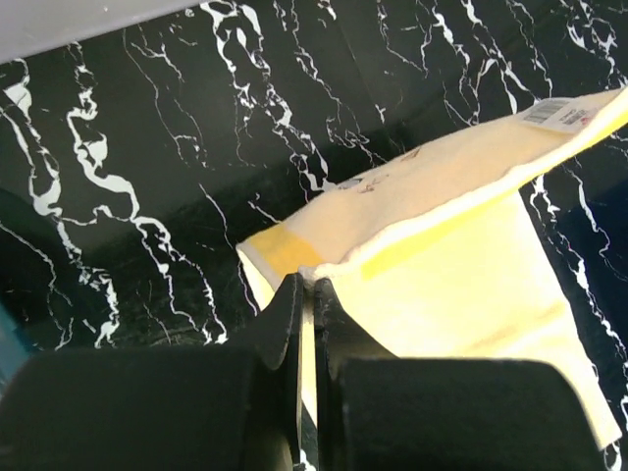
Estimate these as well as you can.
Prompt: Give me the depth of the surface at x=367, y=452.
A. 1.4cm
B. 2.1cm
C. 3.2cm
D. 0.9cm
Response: C.

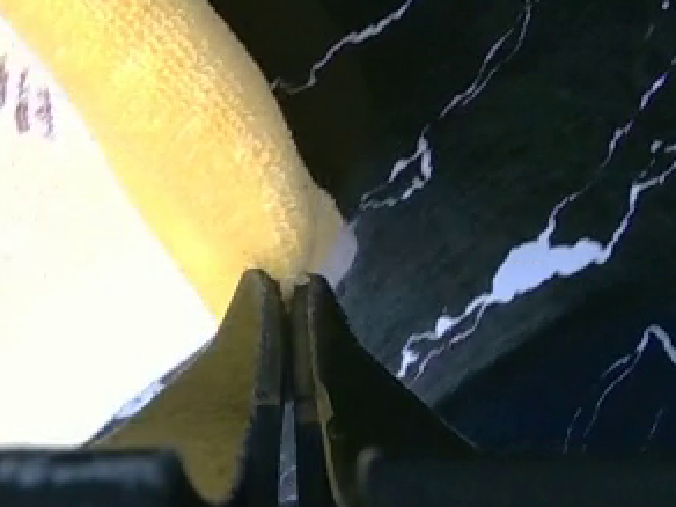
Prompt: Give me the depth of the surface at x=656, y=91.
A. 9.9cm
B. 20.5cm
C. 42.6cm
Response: B.

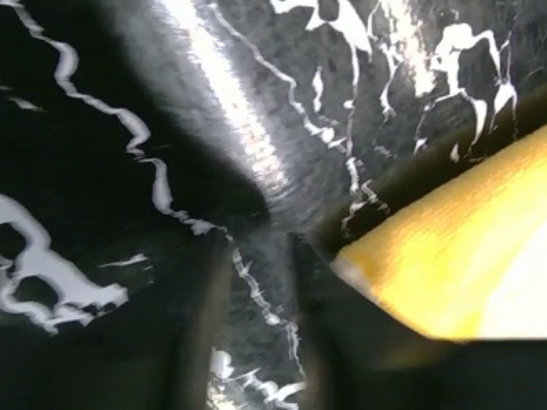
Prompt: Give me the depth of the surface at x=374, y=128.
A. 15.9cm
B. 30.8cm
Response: A.

